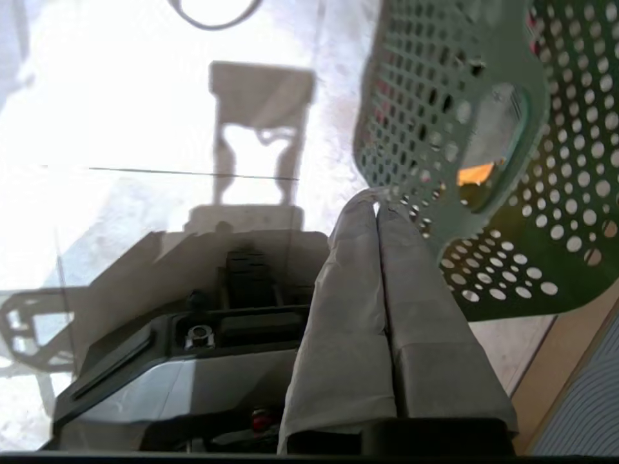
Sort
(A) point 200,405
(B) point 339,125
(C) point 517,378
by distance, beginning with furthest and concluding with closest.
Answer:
(C) point 517,378, (B) point 339,125, (A) point 200,405

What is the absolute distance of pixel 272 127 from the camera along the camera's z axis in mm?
638

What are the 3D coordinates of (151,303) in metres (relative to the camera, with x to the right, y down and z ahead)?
(-0.258, 0.116, 0.702)

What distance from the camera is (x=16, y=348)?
673mm

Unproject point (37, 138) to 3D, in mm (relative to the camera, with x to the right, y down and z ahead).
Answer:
(-346, -120, 555)

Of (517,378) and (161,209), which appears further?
(517,378)

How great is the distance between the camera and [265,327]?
0.501 m

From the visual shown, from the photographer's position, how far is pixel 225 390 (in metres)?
0.487

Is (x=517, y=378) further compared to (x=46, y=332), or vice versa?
(x=517, y=378)

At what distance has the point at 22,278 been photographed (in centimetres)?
62.8

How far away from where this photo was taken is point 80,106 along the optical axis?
55.4 centimetres

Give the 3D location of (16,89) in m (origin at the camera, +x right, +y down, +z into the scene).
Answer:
(-0.352, -0.171, 0.527)

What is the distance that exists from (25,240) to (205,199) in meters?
0.249

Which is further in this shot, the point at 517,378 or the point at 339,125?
the point at 517,378

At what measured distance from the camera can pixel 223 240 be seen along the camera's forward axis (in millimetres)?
695

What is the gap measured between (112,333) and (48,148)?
311 millimetres

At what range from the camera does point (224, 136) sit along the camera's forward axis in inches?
24.52

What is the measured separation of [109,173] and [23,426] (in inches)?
19.09

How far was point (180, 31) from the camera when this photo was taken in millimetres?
549

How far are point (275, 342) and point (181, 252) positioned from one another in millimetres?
267

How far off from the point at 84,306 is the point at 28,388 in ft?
0.594

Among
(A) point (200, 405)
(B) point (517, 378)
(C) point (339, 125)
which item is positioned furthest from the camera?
(B) point (517, 378)

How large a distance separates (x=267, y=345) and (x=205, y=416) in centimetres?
11.6
